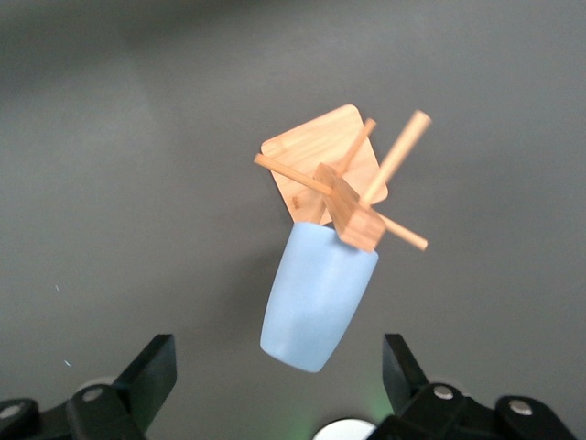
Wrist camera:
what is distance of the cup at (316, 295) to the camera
Depth: 26.6 cm.
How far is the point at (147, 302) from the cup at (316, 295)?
About 46.5 cm.
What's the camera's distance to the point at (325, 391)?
It's roughly 67.7 cm from the lens.
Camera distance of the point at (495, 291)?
Estimated at 63.1 cm.
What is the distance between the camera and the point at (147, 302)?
Maybe 62.8 cm.
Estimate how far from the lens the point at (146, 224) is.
Maybe 59.4 cm.
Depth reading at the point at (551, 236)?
Roughly 60.8 cm from the viewpoint.
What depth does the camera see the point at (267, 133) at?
It's about 56.1 cm away.
